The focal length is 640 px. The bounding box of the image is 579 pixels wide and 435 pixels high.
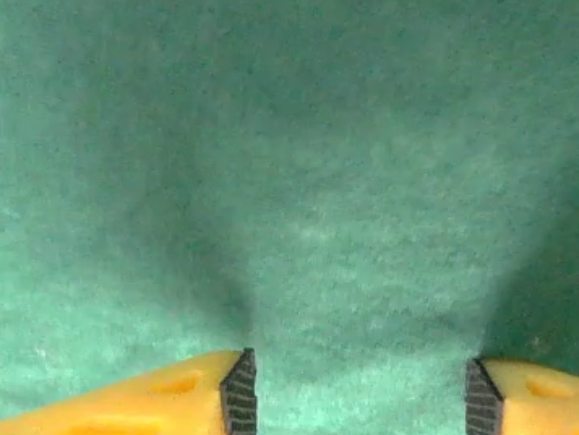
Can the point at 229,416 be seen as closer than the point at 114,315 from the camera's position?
Yes

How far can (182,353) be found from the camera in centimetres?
11.0

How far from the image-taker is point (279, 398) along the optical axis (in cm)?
10.8

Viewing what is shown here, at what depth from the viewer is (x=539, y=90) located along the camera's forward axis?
63 millimetres

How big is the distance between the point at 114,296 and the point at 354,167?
5.0 cm

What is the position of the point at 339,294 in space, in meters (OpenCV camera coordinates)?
(0.007, 0.011, 0.091)

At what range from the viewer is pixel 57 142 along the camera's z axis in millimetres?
87

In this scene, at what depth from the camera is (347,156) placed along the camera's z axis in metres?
0.07

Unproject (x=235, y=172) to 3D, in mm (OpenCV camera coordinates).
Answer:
(-7, -6, 81)

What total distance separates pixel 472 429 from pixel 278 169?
4.8 cm

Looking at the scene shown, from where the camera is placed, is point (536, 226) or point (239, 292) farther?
point (239, 292)

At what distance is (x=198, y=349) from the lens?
109 millimetres

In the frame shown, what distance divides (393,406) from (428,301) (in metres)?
0.02

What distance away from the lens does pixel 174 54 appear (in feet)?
0.24

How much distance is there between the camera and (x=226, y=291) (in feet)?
0.32

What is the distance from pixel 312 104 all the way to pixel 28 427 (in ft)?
0.15

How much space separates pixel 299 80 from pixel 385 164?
0.047ft

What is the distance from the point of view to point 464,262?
8.1cm

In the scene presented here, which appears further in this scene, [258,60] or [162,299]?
[162,299]

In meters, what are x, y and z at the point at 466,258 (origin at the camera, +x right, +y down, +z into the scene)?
(0.023, 0.005, 0.080)
